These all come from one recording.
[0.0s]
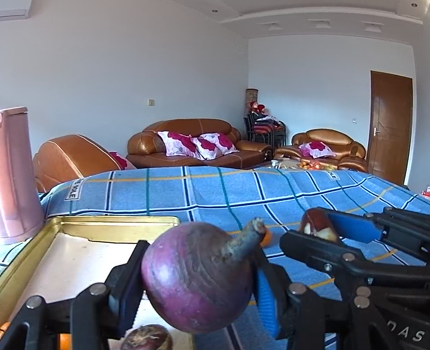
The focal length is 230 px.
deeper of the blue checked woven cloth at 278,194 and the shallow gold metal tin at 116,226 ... The blue checked woven cloth
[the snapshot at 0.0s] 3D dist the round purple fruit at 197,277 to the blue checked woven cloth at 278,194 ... 418 millimetres
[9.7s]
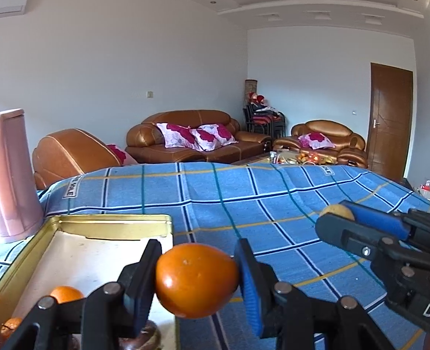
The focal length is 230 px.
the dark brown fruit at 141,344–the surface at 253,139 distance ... 3524 millimetres
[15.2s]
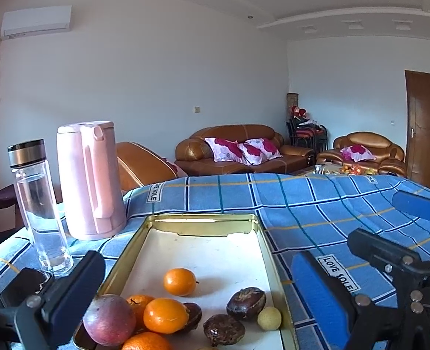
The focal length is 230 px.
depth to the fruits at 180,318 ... 168 millimetres
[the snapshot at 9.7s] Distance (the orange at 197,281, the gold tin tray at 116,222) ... 260 millimetres
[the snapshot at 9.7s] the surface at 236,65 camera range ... 4132 millimetres
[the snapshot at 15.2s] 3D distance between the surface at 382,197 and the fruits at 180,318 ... 606 millimetres
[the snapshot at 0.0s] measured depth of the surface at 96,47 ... 2026 millimetres
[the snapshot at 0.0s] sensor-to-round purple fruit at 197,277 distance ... 76 millimetres
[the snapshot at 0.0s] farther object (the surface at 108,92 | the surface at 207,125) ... The surface at 207,125
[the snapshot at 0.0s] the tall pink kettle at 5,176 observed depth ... 207 millimetres
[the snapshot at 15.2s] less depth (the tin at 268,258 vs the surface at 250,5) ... The tin at 268,258
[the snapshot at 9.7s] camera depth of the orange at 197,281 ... 81 millimetres
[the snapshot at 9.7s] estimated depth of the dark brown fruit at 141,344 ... 132 millimetres
